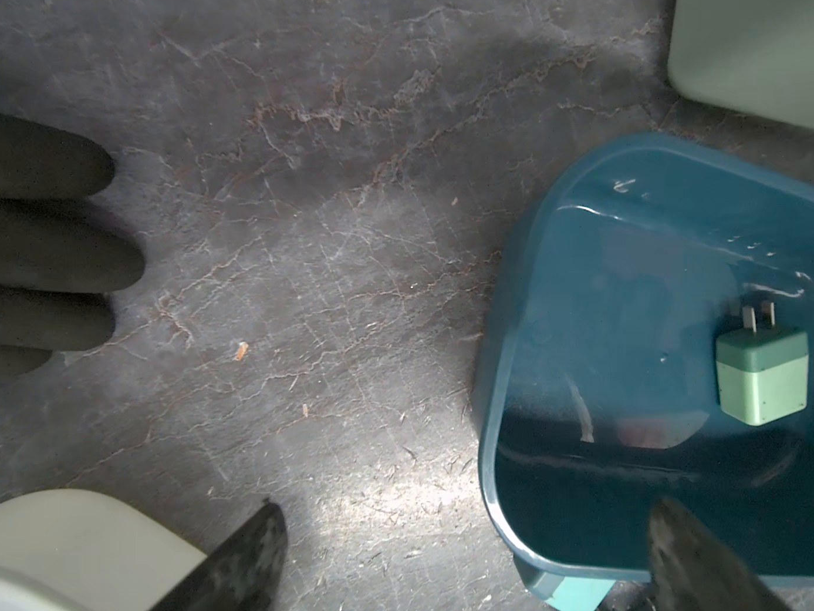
If a hand at the photo's centre retreats from the dark teal plastic tray near column 666, row 235, does it go right or left?
left

Which side of the pale green plug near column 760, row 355 do I put my fingers on to slide it closer to the gripper, left or right, in the camera view?
right

Someone sees this photo reflected in a mirror. Which half, right or left, should they look at to find the pale green plug?
left

